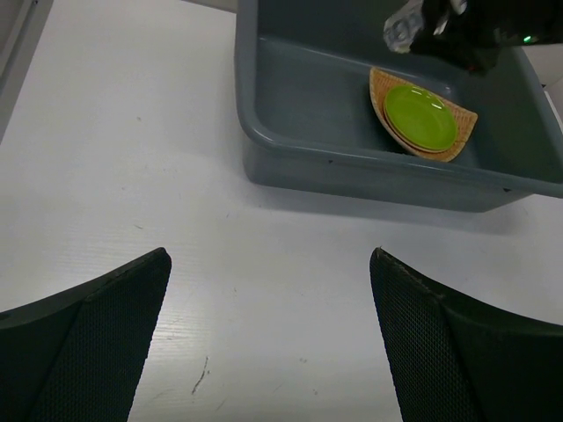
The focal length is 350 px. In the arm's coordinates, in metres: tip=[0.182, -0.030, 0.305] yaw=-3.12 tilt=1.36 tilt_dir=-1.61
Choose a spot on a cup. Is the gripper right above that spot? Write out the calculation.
Cup: at (403, 30)
Where the gripper would land: (200, 336)
Gap right in the picture ≈ 0.169 m
Gap up in the picture ≈ 0.313 m
Picture right, in the arm's axes = (cos(yaw), sin(yaw)) = (cos(-3.12), sin(-3.12)) = (-1.000, -0.022)
Picture up, in the arm's axes = (-sin(yaw), cos(yaw)) = (0.022, -1.000)
Move = gap right × picture right + gap up × picture up = 0.169 × (-1.000, -0.022) + 0.313 × (0.022, -1.000) = (-0.162, -0.317) m
Target = tip + move = (0.182, -0.030) + (-0.162, -0.317) = (0.020, -0.347) m
Length of the move = √((-0.162)² + (-0.317)²) = 0.356 m
Lined up (within 0.02 m)? 0.356 ≥ 0.02, so no
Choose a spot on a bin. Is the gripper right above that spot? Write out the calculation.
Bin: at (396, 180)
Where the gripper would land: (200, 336)
Gap right in the picture ≈ 0.236 m
Gap up in the picture ≈ 0.209 m
Picture right, in the arm's axes = (cos(yaw), sin(yaw)) = (cos(-3.12), sin(-3.12)) = (-1.000, -0.022)
Picture up, in the arm's axes = (-sin(yaw), cos(yaw)) = (0.022, -1.000)
Move = gap right × picture right + gap up × picture up = 0.236 × (-1.000, -0.022) + 0.209 × (0.022, -1.000) = (-0.231, -0.214) m
Target = tip + move = (0.182, -0.030) + (-0.231, -0.214) = (-0.049, -0.244) m
Length of the move = √((-0.231)² + (-0.214)²) = 0.315 m
Lined up (within 0.02 m)? 0.315 ≥ 0.02, so no
